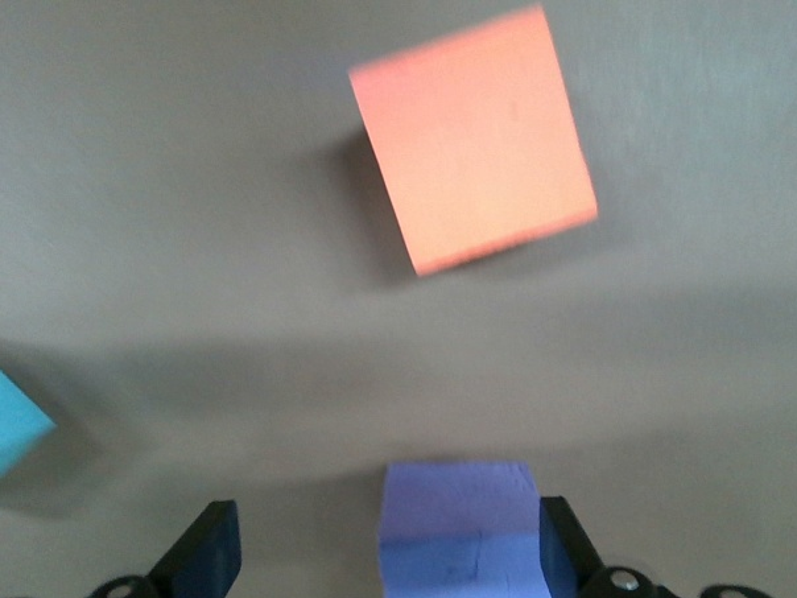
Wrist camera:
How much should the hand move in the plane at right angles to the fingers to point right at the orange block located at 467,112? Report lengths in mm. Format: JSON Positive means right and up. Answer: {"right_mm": 23, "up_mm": 121}
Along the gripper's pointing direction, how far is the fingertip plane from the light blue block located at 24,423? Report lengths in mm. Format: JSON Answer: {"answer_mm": 55}
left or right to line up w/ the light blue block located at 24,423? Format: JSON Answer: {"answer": "left"}
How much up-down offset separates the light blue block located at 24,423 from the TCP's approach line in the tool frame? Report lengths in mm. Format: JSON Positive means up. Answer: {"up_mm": 9}
